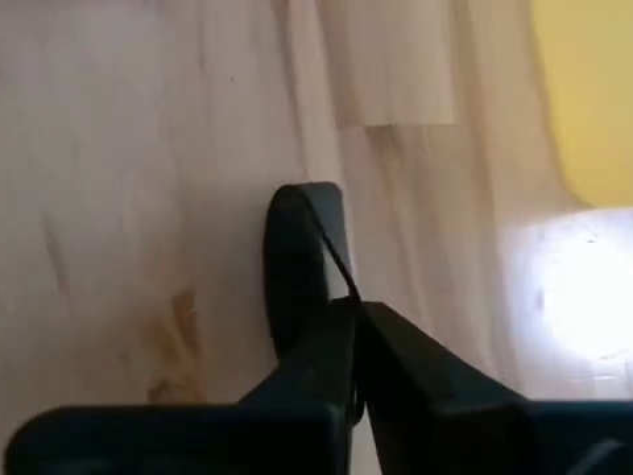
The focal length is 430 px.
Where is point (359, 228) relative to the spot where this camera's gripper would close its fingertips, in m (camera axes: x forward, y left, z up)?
(0.008, 0.000, 0.021)

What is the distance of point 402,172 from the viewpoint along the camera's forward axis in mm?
125

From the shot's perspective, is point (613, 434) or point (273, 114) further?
point (273, 114)

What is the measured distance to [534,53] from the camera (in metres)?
0.152

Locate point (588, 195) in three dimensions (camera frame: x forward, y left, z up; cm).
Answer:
(14.8, -9.6, 1.5)

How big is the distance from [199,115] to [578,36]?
130mm

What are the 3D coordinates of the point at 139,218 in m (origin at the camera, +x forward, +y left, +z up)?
(0.096, 0.040, 0.004)

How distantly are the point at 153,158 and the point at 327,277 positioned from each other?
0.166 ft

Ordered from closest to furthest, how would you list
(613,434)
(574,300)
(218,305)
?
1. (613,434)
2. (218,305)
3. (574,300)

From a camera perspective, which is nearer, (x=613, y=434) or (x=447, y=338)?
(x=613, y=434)

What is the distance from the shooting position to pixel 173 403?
3.79 inches

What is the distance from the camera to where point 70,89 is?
3.68 inches

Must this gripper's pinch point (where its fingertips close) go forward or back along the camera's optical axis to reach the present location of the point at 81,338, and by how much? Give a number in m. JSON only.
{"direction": "back", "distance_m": 0.020}

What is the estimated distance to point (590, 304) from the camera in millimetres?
149

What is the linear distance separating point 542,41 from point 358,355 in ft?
0.439

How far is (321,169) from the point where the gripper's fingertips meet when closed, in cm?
3.9

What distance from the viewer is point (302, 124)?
0.374ft

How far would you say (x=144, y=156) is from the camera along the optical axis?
0.098 m

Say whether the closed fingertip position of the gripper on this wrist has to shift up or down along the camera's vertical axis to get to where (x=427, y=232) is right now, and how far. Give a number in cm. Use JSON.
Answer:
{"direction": "up", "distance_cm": 2.0}

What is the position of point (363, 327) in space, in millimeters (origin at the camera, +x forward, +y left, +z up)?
(89, -10, -19)

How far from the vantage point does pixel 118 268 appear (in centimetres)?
9.3

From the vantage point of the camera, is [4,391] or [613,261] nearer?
[4,391]

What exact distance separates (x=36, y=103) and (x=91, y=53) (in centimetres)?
1.7

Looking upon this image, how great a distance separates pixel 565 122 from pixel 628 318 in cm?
7.7

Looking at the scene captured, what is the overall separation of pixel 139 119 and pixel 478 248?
0.102 metres

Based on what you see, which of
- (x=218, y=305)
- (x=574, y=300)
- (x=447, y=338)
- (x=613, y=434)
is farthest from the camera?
(x=574, y=300)

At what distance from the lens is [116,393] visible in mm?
90
